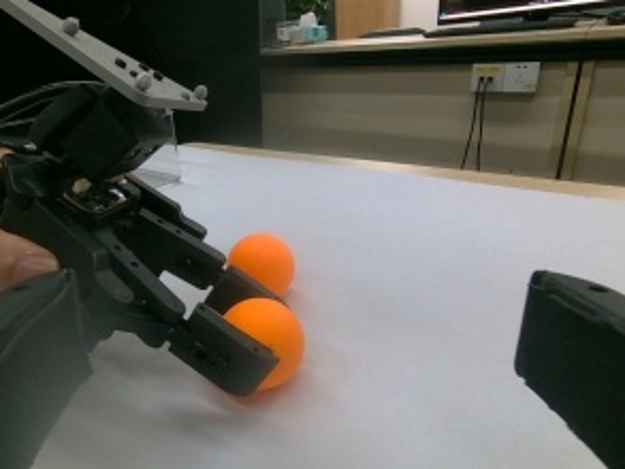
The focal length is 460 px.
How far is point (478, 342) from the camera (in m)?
0.223
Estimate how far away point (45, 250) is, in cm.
17.1
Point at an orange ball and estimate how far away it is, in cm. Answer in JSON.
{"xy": [261, 316], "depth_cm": 19.4}
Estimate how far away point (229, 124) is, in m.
1.134
